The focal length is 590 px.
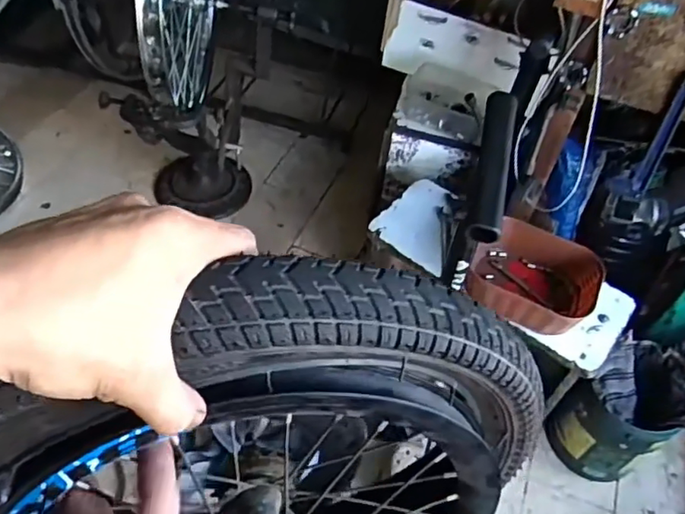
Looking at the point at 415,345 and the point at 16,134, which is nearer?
the point at 415,345

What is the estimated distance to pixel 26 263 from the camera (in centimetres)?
19.9

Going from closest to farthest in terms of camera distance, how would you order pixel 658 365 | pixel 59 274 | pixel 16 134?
1. pixel 59 274
2. pixel 658 365
3. pixel 16 134

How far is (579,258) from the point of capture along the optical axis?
0.95 metres

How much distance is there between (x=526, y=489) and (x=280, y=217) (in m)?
0.76

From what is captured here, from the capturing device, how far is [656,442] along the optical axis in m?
0.91

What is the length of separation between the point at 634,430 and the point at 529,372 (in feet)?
2.33

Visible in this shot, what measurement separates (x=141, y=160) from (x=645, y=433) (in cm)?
119.9

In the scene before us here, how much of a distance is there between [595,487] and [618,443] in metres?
0.17

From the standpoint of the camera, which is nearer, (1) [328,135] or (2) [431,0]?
(2) [431,0]

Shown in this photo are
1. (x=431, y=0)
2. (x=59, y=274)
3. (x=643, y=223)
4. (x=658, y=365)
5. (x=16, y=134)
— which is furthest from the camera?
(x=16, y=134)

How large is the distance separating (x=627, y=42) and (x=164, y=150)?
3.471 ft

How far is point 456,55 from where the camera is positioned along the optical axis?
3.843 ft

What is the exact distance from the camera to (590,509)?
40.20 inches

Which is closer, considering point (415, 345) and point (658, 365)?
point (415, 345)

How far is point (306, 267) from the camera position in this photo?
25.6cm

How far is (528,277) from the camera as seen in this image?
101.4 centimetres

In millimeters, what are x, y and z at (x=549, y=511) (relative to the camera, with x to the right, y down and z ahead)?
(356, 438, 1008)

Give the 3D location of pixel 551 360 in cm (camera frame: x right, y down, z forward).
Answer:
(33.5, 16.5, 93.7)

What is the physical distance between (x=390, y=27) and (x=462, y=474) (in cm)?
102.8

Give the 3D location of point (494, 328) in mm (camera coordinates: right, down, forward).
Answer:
(77, 37, 299)

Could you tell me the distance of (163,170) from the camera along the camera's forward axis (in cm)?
140.4

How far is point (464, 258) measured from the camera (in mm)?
728
